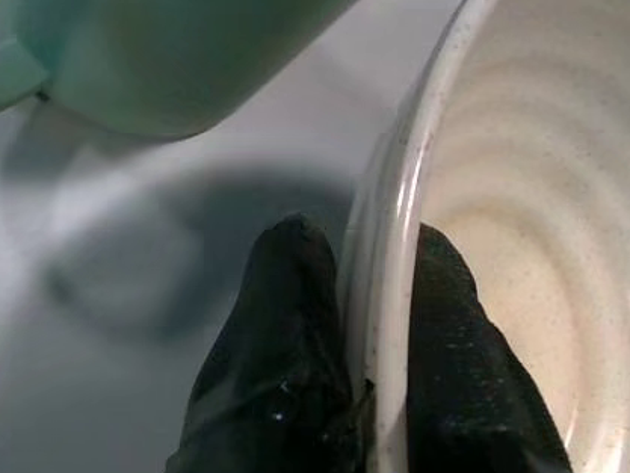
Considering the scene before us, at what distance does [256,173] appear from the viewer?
17.4 centimetres

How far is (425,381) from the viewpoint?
63 millimetres

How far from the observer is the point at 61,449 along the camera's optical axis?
0.133 metres

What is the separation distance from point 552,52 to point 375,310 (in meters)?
0.096

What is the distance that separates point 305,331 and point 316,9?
0.236 feet

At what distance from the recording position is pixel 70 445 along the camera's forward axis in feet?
0.439

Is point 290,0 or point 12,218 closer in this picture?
point 290,0

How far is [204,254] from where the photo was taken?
6.40 inches

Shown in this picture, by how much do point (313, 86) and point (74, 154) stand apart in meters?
0.076

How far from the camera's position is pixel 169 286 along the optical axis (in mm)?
155

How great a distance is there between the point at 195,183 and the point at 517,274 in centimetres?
8.9

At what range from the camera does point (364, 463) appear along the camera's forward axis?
0.211 feet

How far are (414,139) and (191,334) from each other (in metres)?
0.102

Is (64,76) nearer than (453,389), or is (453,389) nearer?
(453,389)

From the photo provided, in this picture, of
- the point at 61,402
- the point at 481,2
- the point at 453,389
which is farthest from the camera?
the point at 61,402

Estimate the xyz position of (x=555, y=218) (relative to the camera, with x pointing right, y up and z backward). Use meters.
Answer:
(0.064, 0.005, -0.165)

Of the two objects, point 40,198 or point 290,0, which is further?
point 40,198

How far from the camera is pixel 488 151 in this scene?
147 mm

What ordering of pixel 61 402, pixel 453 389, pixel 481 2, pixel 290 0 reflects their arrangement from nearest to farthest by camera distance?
pixel 453 389, pixel 481 2, pixel 290 0, pixel 61 402

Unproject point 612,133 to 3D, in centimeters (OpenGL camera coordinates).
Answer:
(7.6, 2.6, -15.6)

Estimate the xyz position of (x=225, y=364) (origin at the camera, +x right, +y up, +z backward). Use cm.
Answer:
(-0.9, -1.4, -6.5)

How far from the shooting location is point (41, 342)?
135 millimetres

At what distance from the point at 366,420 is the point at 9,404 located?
0.315 ft
